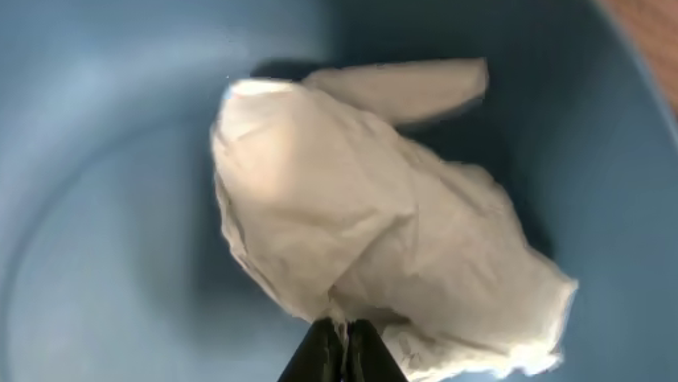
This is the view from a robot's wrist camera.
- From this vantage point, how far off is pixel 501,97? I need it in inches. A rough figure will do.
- I'd say 4 inches.
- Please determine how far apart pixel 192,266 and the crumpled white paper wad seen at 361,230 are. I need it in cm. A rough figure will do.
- That's roughly 6 centimetres.
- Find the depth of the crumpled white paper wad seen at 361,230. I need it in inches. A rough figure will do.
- Maybe 3 inches.
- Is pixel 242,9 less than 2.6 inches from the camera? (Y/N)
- N
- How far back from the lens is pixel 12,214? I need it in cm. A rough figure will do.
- That's 10 centimetres.
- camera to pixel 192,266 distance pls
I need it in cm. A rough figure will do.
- Around 11 centimetres.
